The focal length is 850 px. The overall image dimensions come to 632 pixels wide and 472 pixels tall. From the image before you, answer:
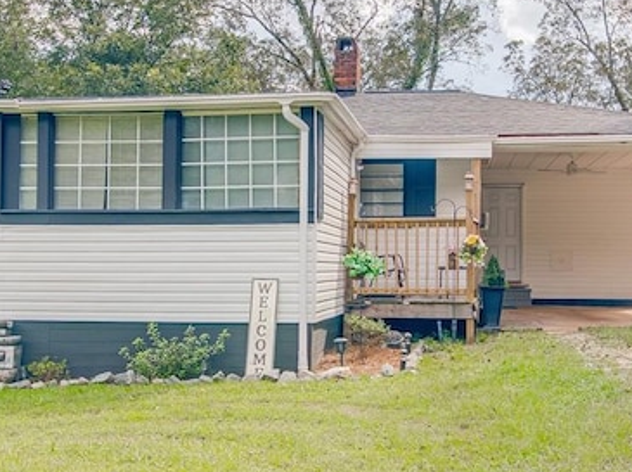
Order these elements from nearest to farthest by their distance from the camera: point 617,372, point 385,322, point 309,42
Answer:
point 617,372 → point 385,322 → point 309,42

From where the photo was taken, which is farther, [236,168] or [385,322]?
[385,322]

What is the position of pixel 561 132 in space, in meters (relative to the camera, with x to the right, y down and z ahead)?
(3.26, -1.40, 11.65)

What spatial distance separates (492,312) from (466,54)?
1714 cm

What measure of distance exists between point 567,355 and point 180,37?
1456 cm

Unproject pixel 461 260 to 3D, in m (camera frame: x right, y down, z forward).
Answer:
(1.73, 0.28, 10.48)

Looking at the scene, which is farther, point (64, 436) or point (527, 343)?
point (527, 343)

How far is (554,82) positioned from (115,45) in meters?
13.5

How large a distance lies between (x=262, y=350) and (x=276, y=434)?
298 centimetres

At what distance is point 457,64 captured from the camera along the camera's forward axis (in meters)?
26.8

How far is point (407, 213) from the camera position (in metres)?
12.1

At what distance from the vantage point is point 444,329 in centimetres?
1102

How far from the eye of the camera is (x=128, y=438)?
19.3 feet

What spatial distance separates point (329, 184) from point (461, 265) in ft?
6.98

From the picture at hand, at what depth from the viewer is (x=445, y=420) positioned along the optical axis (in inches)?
250

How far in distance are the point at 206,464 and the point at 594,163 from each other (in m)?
10.8

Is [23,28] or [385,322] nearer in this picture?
[385,322]

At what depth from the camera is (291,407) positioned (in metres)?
6.89

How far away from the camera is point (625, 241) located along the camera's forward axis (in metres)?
15.0

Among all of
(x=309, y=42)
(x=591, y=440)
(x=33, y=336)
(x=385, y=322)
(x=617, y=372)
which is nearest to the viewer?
(x=591, y=440)

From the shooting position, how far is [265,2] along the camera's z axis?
2602cm

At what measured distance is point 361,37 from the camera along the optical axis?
26530 mm

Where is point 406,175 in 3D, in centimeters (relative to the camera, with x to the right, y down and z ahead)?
(125, -86, 1210)
